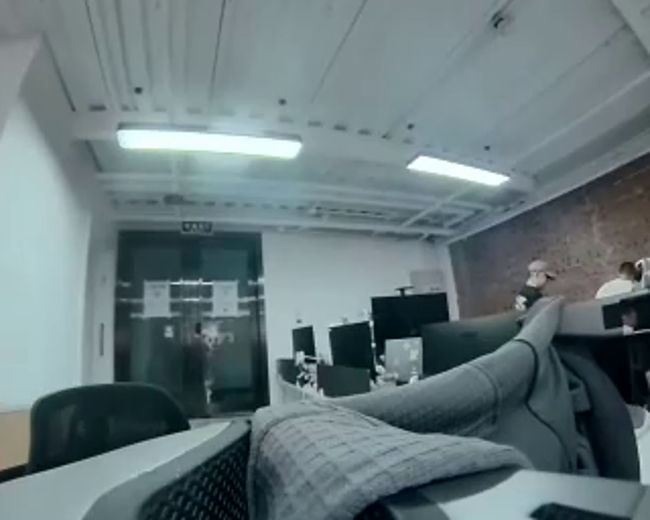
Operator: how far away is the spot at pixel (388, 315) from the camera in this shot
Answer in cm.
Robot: Roughly 412.9 centimeters
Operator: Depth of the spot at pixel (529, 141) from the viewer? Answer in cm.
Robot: Roughly 302.0 centimeters
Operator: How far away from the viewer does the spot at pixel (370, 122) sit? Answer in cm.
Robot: Roughly 254.0 centimeters
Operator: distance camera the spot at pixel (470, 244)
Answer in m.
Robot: Roughly 4.792 meters
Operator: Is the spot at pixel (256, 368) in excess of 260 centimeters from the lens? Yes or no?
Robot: Yes
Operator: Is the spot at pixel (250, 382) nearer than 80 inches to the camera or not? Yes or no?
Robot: No
